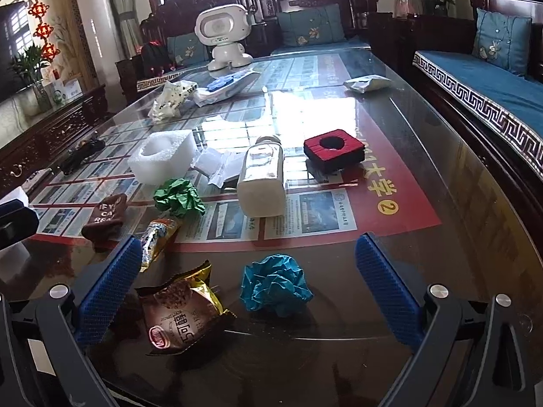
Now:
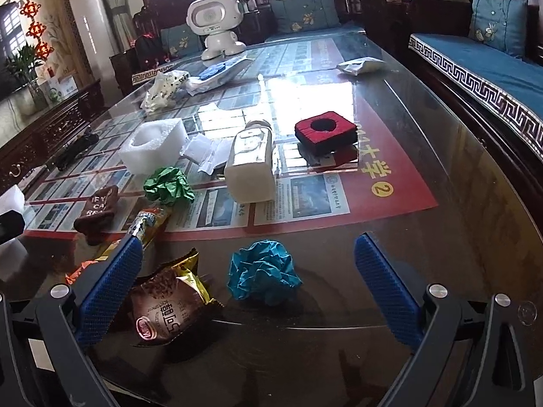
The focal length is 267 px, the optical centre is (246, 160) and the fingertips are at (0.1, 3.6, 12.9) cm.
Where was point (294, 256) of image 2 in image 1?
[304, 270]
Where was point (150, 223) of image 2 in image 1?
[162, 234]
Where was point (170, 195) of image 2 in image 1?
[181, 207]
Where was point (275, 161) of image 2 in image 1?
[285, 177]
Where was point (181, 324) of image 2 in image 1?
[196, 334]
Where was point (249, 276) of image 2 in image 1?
[263, 288]
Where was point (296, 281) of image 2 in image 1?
[307, 294]
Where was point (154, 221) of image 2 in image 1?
[165, 232]
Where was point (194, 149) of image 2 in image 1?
[204, 162]
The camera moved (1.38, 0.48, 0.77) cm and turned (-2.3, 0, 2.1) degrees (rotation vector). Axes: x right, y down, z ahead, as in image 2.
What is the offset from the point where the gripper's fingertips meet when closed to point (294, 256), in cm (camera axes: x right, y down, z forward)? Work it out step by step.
In image 1: (304, 270)
Lens distortion: too large to triangulate
Estimated depth ≈ 22.6 cm
Right of the camera ≈ 4.2 cm
Down from the camera ≈ 8.6 cm
From the fingertips = (right, down, depth) - fingertips = (4.2, 8.6, 22.6) - (0.1, 3.6, 12.9) = (4.1, 5.0, 9.7) cm
Between the fingers? no
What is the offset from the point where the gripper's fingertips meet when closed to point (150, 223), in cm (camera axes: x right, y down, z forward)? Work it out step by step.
In image 1: (162, 234)
Lens distortion: too large to triangulate
Estimated depth ≈ 26.3 cm
Right of the camera ≈ -10.1 cm
Down from the camera ≈ 6.6 cm
From the fingertips = (right, down, depth) - fingertips = (-10.1, 6.6, 26.3) - (0.1, 3.6, 12.9) = (-10.2, 3.0, 13.4) cm
Between the fingers? no
